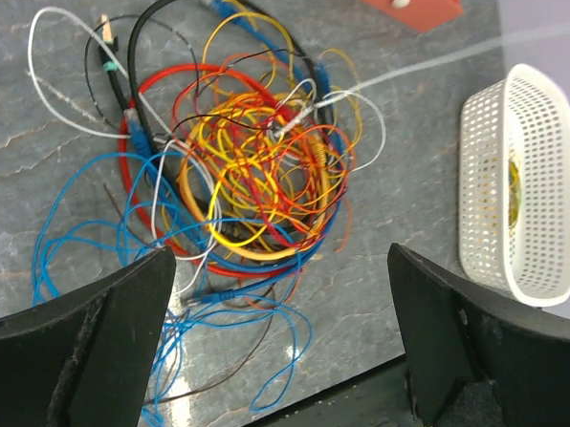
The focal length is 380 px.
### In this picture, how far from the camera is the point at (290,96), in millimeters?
The point at (290,96) sits about 391 mm away.

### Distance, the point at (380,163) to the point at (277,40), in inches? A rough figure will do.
It comes to 8 in.

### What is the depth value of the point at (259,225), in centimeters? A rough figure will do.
Maybe 36 cm.

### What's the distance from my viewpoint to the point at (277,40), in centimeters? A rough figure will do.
Around 41 cm.

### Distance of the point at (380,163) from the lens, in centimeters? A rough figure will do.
Somewhere near 49 cm.

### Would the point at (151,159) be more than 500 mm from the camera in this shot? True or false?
False.

